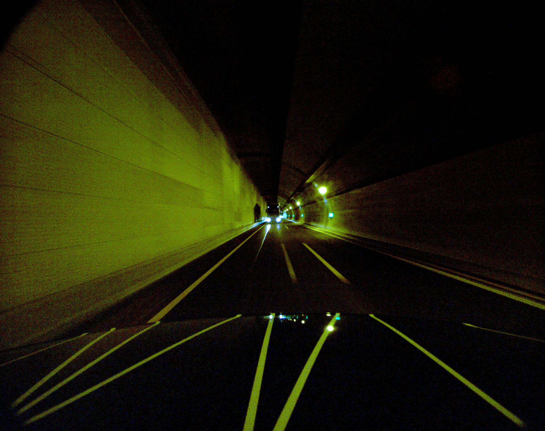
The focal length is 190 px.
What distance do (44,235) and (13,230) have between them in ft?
1.24

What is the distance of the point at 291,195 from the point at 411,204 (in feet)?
103

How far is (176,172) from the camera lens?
7719 millimetres

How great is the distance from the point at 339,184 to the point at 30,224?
14.7 m

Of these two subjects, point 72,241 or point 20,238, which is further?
point 72,241

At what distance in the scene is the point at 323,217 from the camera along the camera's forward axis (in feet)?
72.1

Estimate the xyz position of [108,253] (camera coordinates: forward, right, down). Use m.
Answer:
(4.40, -3.81, 0.83)

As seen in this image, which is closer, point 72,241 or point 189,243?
point 72,241

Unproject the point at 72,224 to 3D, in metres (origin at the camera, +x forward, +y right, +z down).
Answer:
(3.66, -3.84, 0.14)

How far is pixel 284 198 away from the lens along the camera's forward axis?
53.5 meters

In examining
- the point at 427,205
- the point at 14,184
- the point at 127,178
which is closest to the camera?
the point at 14,184

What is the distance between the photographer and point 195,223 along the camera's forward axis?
934cm

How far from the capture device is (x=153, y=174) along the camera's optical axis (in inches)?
245

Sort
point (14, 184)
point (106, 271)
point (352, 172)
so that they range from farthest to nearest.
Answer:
point (352, 172) → point (106, 271) → point (14, 184)

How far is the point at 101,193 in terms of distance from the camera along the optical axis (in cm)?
431

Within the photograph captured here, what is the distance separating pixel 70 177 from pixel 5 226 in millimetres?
1277

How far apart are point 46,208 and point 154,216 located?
2.90m

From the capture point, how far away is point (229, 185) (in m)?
17.0

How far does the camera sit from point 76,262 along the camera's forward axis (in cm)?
368

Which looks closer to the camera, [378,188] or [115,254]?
[115,254]

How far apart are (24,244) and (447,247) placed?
32.1ft

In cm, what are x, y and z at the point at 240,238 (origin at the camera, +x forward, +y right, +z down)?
(1459, -251, 158)

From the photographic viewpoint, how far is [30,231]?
3.04 metres
